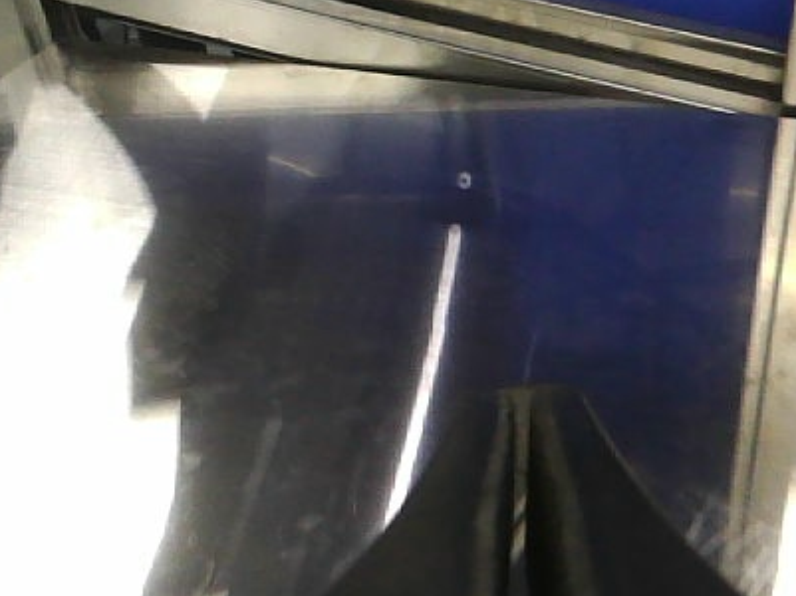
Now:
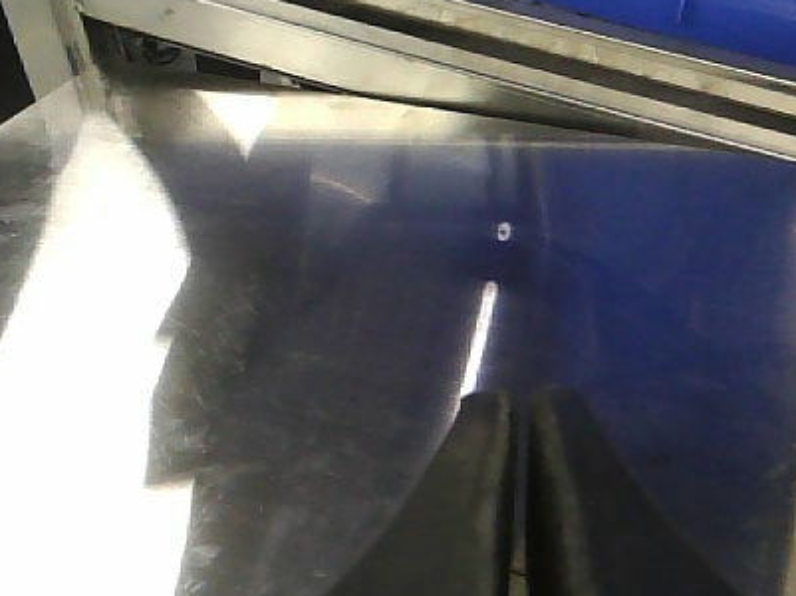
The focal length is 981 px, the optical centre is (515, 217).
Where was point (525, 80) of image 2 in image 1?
[469, 44]
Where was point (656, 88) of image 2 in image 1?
[591, 49]
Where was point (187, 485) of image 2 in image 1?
[172, 405]
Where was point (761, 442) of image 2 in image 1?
[689, 345]
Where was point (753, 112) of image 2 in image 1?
[681, 68]
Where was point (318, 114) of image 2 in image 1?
[274, 82]
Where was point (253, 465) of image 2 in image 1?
[230, 385]
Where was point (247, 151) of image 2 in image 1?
[206, 118]
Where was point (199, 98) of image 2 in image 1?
[157, 70]
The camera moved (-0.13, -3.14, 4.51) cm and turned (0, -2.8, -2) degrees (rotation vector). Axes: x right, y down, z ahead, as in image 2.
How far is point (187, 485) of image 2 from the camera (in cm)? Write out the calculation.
In image 1: (172, 405)
Lens distortion: small
With the camera's turn undone = (172, 405) rotated by (0, 2.8, 2) degrees = (219, 391)
Shift in y = 391 - 485 = -94 px
Pixels from centre = 391 - 217 = 174 px
Depth = (focal length * move down - pixels from centre * move ahead) / shift = (981 * (-3.14) - 174 * 4.51) / (-94) = (-3080.34 - 784.74) / (-94) = -3865.08 / (-94) = 41.1 cm
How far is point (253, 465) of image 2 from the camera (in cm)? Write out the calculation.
In image 1: (230, 385)
Lens distortion: small
With the camera's turn undone = (230, 385) rotated by (0, 2.8, 2) degrees = (276, 374)
Shift in y = 374 - 465 = -91 px
Pixels from centre = 374 - 217 = 157 px
Depth = (focal length * move down - pixels from centre * move ahead) / shift = (981 * (-3.14) - 157 * 4.51) / (-91) = (-3080.34 - 708.07) / (-91) = -3788.41 / (-91) = 41.6 cm
